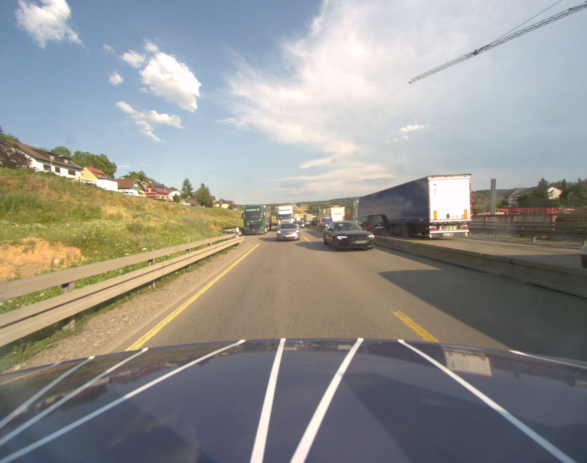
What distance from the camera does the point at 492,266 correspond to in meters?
5.97

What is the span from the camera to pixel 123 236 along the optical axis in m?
11.1

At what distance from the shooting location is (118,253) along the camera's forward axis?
932 centimetres

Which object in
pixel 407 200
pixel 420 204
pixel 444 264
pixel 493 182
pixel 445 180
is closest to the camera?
pixel 444 264

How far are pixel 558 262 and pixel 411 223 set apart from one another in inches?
340

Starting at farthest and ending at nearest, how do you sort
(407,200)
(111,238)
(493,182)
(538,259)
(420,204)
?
(493,182) > (407,200) > (420,204) > (111,238) > (538,259)

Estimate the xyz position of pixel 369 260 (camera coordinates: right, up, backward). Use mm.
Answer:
(2944, -1132, -9113)

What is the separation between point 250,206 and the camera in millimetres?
28277

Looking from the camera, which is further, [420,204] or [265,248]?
[420,204]

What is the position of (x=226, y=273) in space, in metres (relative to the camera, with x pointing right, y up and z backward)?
(-2.25, -1.38, -7.60)

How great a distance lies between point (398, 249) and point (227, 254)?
806 centimetres

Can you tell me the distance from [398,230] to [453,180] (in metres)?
5.57

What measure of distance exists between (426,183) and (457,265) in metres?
8.79

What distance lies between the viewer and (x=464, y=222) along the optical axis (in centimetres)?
1393

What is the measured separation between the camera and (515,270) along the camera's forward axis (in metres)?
5.35

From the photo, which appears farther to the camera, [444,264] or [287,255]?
[287,255]

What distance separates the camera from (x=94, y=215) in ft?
76.7

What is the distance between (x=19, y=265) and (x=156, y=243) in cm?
576

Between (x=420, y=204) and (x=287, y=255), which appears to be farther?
(x=420, y=204)

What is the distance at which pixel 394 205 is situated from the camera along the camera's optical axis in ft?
61.5

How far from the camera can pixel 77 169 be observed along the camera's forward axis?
191ft

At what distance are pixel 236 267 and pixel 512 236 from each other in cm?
1676

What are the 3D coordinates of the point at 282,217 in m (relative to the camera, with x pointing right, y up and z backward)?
(-1.99, 2.32, -36.94)
